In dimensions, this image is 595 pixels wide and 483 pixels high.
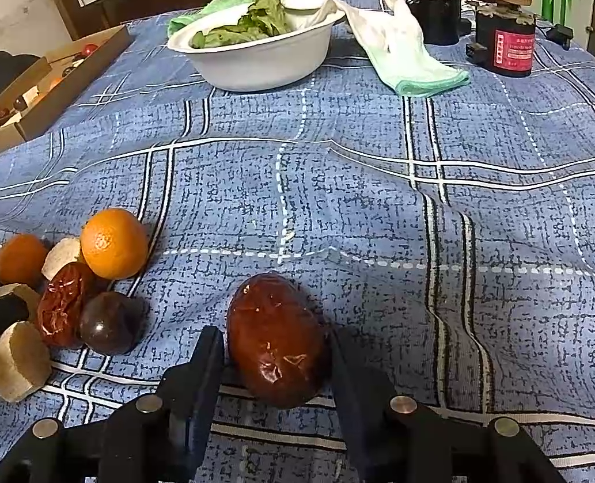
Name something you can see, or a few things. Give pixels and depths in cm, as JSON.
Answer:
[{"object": "blue checked tablecloth", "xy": [393, 205], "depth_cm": 14.6}, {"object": "large red date", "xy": [277, 337], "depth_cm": 10.3}, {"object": "red label", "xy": [505, 38], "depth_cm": 22.5}, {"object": "white-and-green cloth", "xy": [398, 49], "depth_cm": 24.3}]

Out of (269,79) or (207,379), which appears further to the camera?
(269,79)

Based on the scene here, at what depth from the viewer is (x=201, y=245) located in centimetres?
17.0

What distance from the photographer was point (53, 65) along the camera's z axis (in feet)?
1.648

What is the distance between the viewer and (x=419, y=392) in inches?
4.08

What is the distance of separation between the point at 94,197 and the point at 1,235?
0.095 m

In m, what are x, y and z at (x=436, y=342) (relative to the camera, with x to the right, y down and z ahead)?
(0.047, 0.034, 0.110)

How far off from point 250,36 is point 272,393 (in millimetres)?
260

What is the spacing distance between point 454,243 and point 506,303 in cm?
3.3

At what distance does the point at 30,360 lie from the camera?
12.0 centimetres

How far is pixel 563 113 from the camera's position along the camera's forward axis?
0.194 m

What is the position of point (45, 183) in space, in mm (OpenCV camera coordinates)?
(-214, -51, 244)

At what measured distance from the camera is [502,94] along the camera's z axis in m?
0.222

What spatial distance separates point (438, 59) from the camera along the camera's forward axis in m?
0.271

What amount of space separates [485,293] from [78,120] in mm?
393

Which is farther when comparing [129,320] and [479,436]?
[129,320]

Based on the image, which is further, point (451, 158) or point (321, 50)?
point (321, 50)

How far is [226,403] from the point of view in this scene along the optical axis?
0.118 meters
